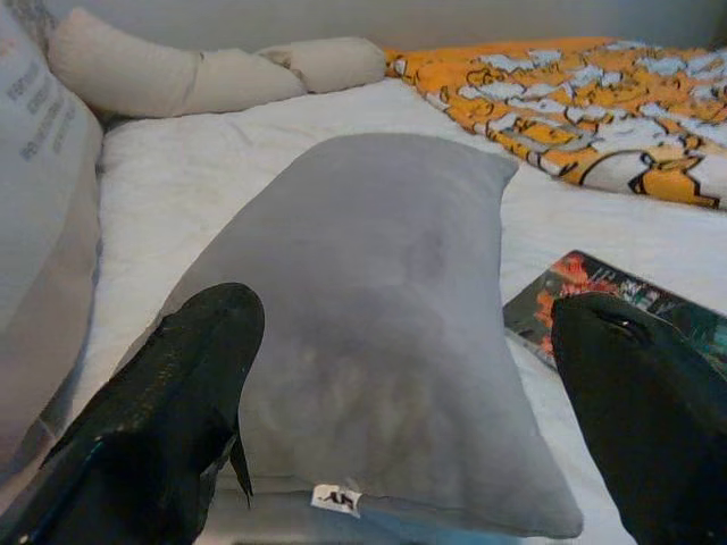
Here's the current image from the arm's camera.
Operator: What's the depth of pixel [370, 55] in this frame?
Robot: Somewhere near 112.6 centimeters.
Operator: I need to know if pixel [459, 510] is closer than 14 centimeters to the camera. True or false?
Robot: False
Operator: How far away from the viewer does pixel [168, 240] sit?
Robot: Its depth is about 55.6 centimeters.
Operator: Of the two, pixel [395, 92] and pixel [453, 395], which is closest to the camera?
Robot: Pixel [453, 395], I think.
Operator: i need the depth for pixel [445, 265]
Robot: Close to 28.8 centimeters.
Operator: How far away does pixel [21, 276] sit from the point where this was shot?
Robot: Roughly 34.7 centimeters.
